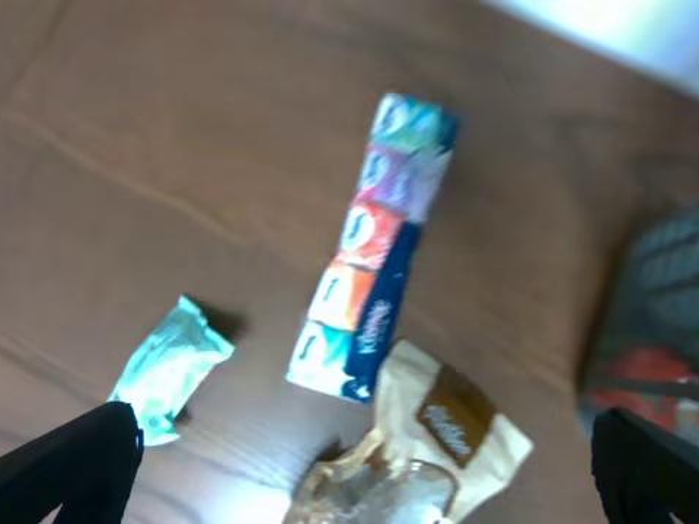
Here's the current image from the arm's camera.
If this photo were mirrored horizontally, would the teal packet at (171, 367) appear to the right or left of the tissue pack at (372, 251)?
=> right
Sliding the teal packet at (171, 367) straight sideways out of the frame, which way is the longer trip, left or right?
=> right
